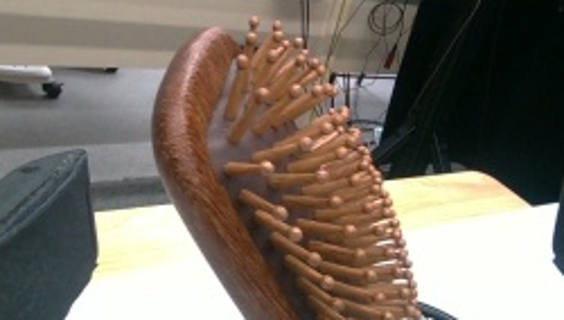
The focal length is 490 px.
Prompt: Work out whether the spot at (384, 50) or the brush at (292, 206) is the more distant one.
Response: The spot at (384, 50) is further.

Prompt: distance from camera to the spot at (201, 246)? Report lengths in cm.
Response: About 10.3cm from the camera.

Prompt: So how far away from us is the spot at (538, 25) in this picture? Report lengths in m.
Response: 1.360m.

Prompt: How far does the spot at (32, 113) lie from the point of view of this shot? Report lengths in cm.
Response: Estimated at 158.4cm.

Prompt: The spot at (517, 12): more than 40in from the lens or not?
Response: Yep

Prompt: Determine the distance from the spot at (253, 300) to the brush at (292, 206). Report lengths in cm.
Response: Close to 2.3cm.

